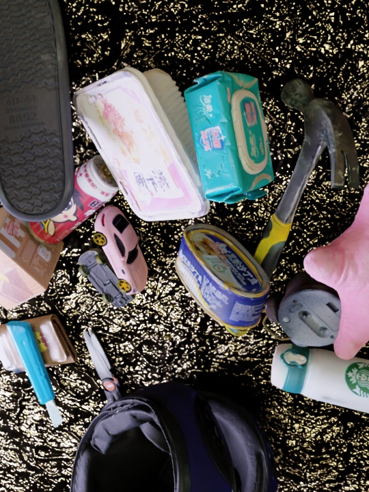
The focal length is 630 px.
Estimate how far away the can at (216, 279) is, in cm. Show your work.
Edge pixels: (182, 234), (260, 318)
Physical size parallel to the image plane ≈ 13.3 cm
Apparent size = sqrt((260 - 182)^2 + (318 - 234)^2) = 115 px
Distance from the camera = focal length * physical size / apparent size = 630 * 13.3 / 115 = 72.9 cm
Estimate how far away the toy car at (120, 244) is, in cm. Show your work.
Edge pixels: (100, 210), (144, 288)
Physical size parallel to the image plane ≈ 11.5 cm
Apparent size = sqrt((144 - 100)^2 + (288 - 210)^2) = 90 px
Distance from the camera = focal length * physical size / apparent size = 630 * 11.5 / 90 = 80.5 cm
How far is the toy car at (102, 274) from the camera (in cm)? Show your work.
Edge pixels: (83, 252), (125, 305)
Physical size parallel to the image plane ≈ 9.0 cm
Apparent size = sqrt((125 - 83)^2 + (305 - 252)^2) = 68 px
Distance from the camera = focal length * physical size / apparent size = 630 * 9.0 / 68 = 83.4 cm
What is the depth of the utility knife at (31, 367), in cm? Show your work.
Edge pixels: (16, 321), (60, 425)
Physical size parallel to the image plane ≈ 17.1 cm
Apparent size = sqrt((60 - 16)^2 + (425 - 321)^2) = 113 px
Distance from the camera = focal length * physical size / apparent size = 630 * 17.1 / 113 = 95.3 cm
